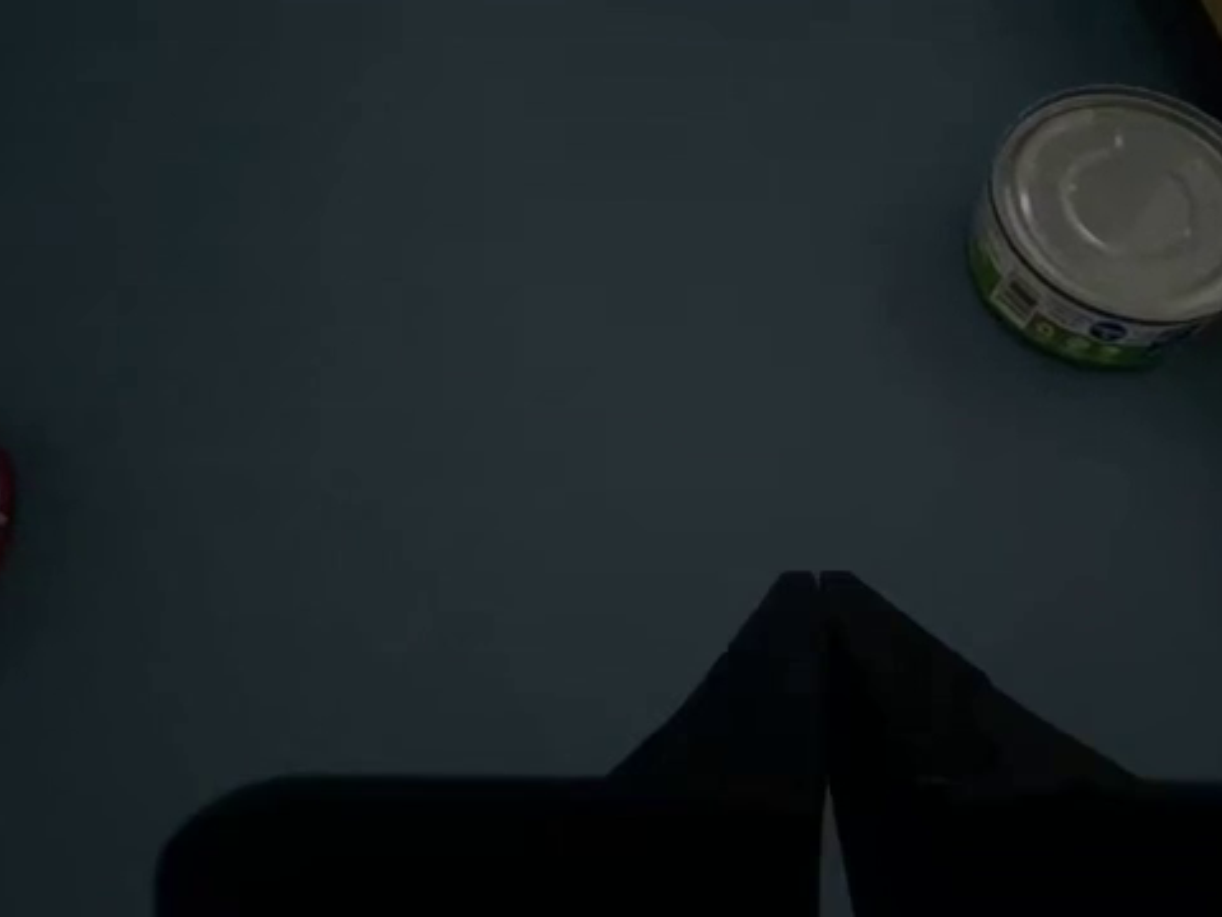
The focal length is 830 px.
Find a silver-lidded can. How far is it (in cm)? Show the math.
Position in the image: (1126, 207)
Opposite edges: (1062, 354), (1186, 106)
Size in the image = √((1186 - 1062)² + (354 - 106)²) = 277 px
Real size ≈ 8.5 cm
Distance = focal length · real size / size in the image = 830 · 8.5 / 277 = 25.5 cm
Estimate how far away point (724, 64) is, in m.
0.307
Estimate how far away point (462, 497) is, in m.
0.243
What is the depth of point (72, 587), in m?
0.231
